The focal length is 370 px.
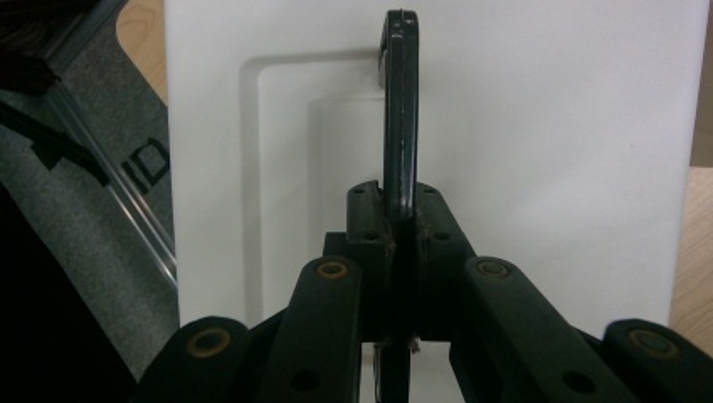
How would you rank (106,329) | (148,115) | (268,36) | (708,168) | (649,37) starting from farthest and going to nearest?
(106,329), (148,115), (708,168), (268,36), (649,37)

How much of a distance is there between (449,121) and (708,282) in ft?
0.770

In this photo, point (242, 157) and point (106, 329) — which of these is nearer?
point (242, 157)

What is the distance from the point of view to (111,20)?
40.71 inches

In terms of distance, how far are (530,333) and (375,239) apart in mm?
35

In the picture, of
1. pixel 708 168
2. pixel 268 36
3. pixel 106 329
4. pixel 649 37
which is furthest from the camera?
pixel 106 329

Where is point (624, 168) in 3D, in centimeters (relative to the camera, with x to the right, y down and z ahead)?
(11.2, -1.4, 15.1)

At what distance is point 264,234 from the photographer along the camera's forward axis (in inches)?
7.36

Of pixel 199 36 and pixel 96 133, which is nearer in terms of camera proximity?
pixel 199 36

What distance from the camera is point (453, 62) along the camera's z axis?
15.8 centimetres

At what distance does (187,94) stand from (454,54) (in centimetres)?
12.7

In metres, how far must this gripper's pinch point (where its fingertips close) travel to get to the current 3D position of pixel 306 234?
0.079

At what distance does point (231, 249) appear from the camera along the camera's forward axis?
18.6 cm

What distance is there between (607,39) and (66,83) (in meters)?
1.390

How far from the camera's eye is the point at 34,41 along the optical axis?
1041mm

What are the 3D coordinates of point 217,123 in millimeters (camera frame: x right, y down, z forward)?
(-68, -39, 179)

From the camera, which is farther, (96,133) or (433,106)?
(96,133)

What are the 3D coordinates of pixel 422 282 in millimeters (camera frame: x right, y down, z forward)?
(14, 17, 78)

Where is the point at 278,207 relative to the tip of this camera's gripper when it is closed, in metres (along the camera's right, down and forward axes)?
(-0.049, -0.005, 0.070)

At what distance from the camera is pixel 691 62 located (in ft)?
0.452

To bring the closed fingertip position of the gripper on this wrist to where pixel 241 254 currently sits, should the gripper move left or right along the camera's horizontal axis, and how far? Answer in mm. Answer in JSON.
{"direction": "left", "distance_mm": 68}

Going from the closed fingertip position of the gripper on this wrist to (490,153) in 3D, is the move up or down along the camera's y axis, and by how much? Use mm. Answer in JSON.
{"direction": "up", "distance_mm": 29}

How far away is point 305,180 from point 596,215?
0.133 m

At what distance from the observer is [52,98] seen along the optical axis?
1.105 m

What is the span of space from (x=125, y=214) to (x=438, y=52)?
1185 mm

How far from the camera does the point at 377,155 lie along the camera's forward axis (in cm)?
17.3

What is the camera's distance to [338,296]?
0.067 m
